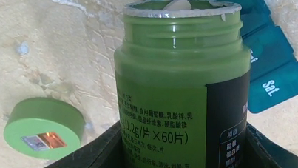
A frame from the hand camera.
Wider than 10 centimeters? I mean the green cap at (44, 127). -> No.
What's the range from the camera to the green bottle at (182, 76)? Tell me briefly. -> The camera is separated from the green bottle at (182, 76) by 8.3 centimeters.
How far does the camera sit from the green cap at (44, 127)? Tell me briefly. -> Looking through the camera, the green cap at (44, 127) is about 18.6 centimeters away.
